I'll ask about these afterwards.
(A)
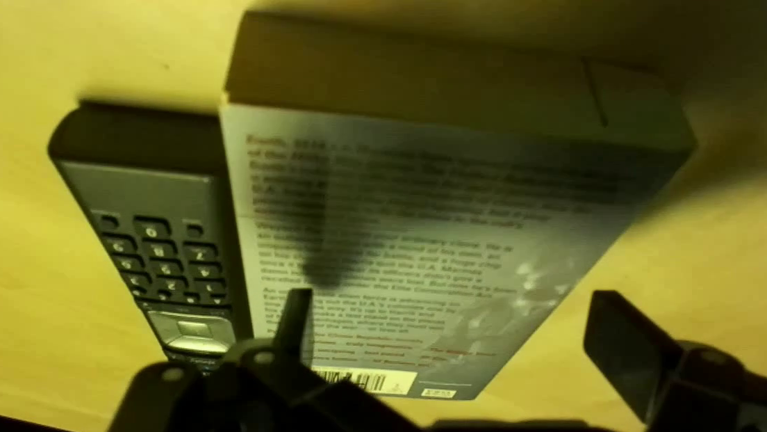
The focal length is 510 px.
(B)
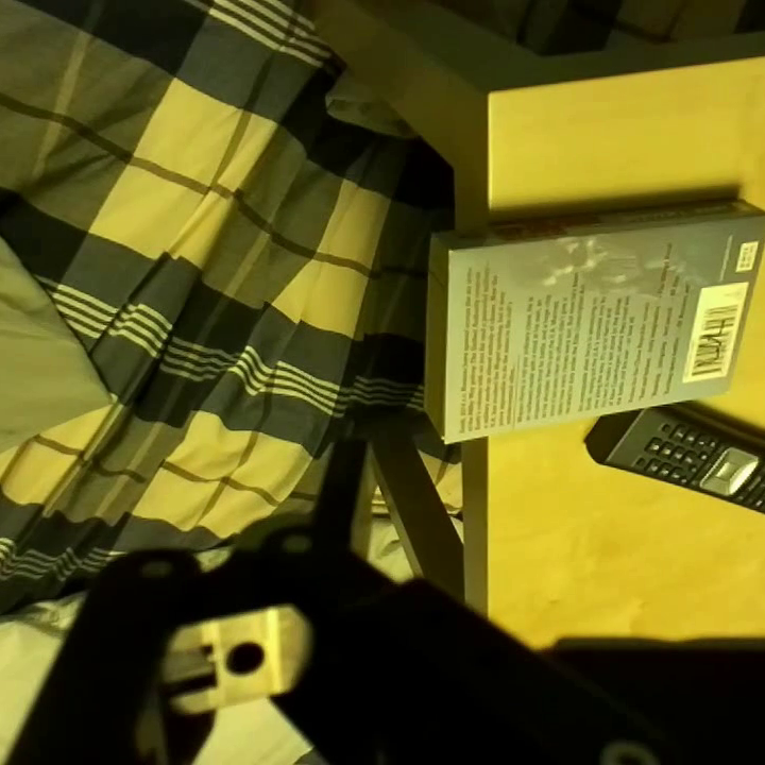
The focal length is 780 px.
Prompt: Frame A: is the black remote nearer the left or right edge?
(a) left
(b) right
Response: (a) left

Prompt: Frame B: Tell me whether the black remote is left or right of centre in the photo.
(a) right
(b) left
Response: (a) right

